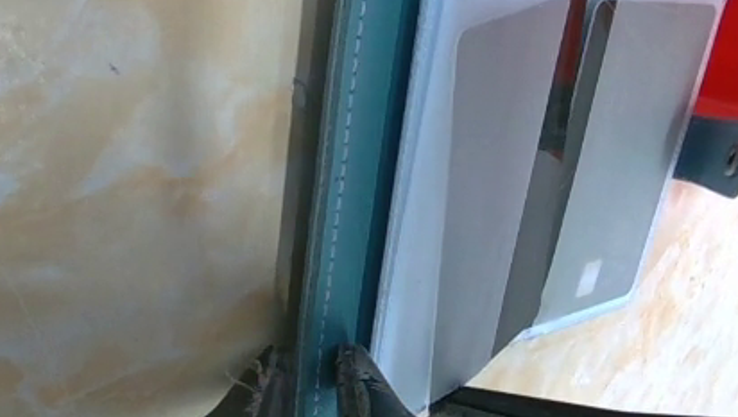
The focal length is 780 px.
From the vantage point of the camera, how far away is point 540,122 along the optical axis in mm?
173

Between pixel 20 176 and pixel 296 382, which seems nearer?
pixel 20 176

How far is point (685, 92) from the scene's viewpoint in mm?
226

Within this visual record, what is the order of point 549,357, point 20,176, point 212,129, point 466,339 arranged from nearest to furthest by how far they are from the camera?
point 20,176
point 212,129
point 466,339
point 549,357

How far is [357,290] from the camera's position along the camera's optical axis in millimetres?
148

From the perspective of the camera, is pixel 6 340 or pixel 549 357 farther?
pixel 549 357

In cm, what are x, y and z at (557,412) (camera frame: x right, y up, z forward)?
(4.0, -4.4, 16.7)

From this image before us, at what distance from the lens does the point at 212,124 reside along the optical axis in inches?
4.78

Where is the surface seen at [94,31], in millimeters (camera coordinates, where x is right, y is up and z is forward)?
(-37, 23, 102)

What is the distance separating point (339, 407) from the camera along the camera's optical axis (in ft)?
0.426

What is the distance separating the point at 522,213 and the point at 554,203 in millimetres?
15

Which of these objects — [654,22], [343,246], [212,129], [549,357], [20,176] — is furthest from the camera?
[549,357]

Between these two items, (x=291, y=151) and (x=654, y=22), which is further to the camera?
(x=654, y=22)

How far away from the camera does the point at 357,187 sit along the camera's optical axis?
14.0cm

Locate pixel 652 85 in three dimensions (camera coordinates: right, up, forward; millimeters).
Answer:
(73, 32, 209)

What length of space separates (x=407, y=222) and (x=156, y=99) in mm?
53

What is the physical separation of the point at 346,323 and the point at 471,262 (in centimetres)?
3.4

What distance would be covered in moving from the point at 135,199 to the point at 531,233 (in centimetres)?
10.3

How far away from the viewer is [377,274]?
151 millimetres

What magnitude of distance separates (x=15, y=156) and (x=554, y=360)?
0.202m

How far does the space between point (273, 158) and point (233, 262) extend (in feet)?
0.063

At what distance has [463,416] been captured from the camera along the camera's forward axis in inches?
6.81

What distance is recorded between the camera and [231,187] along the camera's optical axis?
0.420ft
